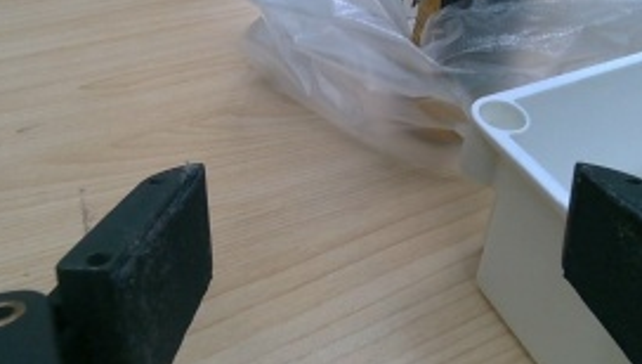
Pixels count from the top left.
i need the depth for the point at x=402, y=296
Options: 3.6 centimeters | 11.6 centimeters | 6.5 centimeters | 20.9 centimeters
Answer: 20.9 centimeters
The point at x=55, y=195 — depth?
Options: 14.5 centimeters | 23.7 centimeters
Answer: 23.7 centimeters
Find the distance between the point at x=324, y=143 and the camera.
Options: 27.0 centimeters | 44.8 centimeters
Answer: 27.0 centimeters
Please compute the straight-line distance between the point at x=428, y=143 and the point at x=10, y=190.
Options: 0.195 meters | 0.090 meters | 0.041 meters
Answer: 0.195 meters
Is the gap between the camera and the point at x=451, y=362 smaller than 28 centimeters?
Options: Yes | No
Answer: Yes
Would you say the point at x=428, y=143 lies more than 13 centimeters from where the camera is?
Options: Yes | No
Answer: Yes
